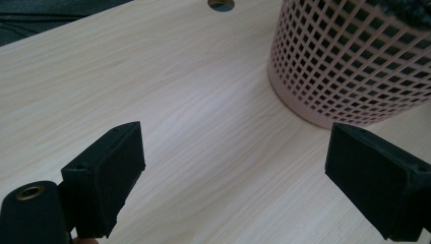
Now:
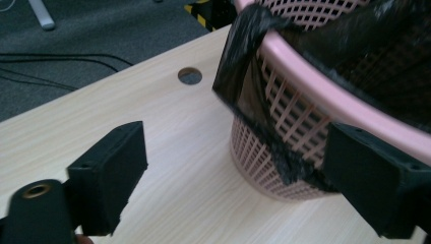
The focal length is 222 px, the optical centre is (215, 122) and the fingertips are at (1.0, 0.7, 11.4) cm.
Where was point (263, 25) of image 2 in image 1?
out of view
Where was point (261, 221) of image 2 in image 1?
[304, 148]
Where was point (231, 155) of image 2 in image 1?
[269, 80]
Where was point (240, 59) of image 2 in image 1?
out of view
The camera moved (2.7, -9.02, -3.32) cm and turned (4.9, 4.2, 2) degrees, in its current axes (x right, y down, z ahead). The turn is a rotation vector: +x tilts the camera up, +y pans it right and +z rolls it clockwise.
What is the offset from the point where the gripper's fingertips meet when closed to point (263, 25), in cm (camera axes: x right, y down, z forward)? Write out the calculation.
Same point in image 1: out of view, so can't triangulate
Depth: about 15.0 cm
Right of the camera = (x - centre x) * depth / focal length = (263 - 215) * 15.0 / 222 = 3.2 cm
Down from the camera = (y - centre y) * depth / focal length = (25 - 122) * 15.0 / 222 = -6.6 cm
From the fingertips = (right, down, depth) - fingertips = (3.2, -6.6, 15.0) - (1.0, 0.7, 11.4) = (2.2, -7.3, 3.6) cm
Would the fingertips close on that exact spot? no
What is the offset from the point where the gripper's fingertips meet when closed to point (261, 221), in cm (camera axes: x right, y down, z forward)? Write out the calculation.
Same point in image 1: (304, 148)
Lens distortion: small
Without the rotation = (304, 148) rotated by (-4.9, -4.2, -2) degrees = (288, 164)
Parallax in y = 164 - 221 = -57 px
Pixels from centre = 164 - 122 = 42 px
Depth = (focal length * move down - pixels from centre * move ahead) / parallax = (222 * (-9.02) - 42 * (-3.32)) / (-57) = (-2002.44 - (-139.44)) / (-57) = -1863 / (-57) = 32.7 cm
Right of the camera: about 6.9 cm
Down from the camera: about 14.7 cm
From the fingertips = (right, down, depth) - fingertips = (6.9, 14.7, 32.7) - (1.0, 0.7, 11.4) = (5.9, 14.0, 21.3) cm
Would the fingertips close on that exact spot? no
